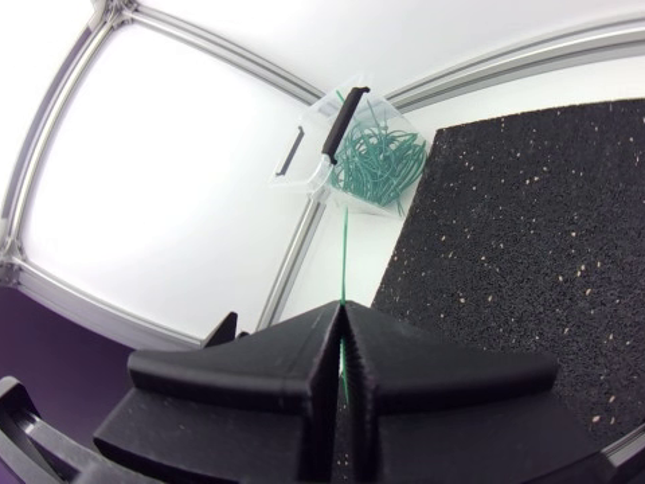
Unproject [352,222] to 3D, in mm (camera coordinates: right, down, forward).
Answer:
(61, -40, 621)

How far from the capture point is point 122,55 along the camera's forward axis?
1.796ft

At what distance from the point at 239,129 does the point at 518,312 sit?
69.6 centimetres

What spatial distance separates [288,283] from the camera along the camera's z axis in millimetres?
780

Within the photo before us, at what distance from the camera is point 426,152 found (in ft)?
1.54

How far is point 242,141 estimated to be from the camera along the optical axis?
0.71 meters

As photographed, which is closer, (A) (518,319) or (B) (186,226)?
(A) (518,319)

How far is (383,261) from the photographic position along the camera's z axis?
18.91 inches

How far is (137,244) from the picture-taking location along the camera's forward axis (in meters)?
0.65

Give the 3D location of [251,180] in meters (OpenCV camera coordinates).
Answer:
(-0.176, -0.150, 0.734)

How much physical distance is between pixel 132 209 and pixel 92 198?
0.12 meters

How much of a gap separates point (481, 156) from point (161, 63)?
0.74m

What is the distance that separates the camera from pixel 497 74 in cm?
35.4

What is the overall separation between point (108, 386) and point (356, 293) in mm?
1482

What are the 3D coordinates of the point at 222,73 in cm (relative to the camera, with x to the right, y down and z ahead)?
(-26.3, -42.2, 66.2)

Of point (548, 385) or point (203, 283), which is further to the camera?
point (203, 283)

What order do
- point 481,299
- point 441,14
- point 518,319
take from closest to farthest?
1. point 518,319
2. point 481,299
3. point 441,14

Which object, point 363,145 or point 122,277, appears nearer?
point 363,145

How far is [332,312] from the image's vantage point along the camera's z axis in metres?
0.09

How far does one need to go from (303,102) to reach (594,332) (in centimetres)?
78.7

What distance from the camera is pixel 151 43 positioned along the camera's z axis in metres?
0.57

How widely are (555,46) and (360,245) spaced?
1.515ft

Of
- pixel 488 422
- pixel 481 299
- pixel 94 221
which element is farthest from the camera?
pixel 94 221
